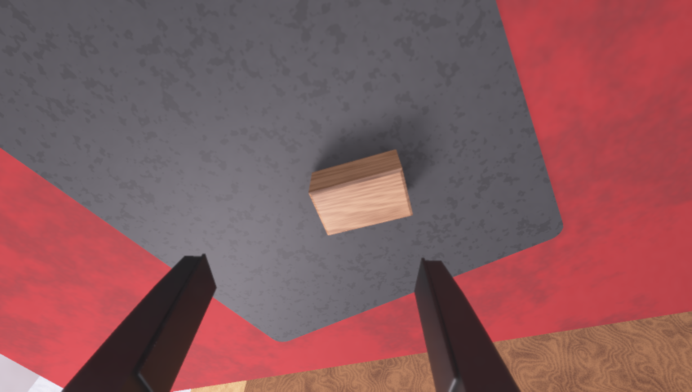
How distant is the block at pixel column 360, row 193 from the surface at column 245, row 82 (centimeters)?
Around 7.6 cm.
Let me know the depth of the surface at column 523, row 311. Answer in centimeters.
It's about 24.6 cm away.
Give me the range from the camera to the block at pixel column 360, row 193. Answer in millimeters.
Depth: 150 mm.
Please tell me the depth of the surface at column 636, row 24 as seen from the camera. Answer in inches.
Roughly 5.1 in from the viewpoint.
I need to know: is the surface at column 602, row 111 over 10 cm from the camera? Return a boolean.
true
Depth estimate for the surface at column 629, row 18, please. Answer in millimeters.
Around 129 mm.
